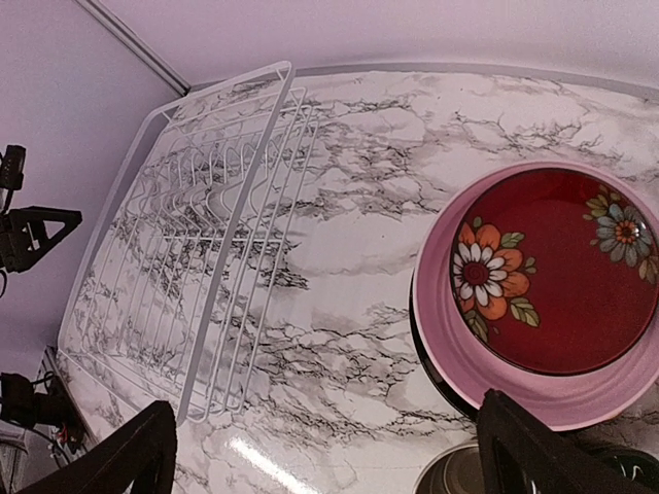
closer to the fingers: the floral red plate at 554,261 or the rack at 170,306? the floral red plate
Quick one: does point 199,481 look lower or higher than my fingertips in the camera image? lower
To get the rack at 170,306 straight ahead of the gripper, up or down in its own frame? down
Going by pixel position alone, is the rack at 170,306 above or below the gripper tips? above
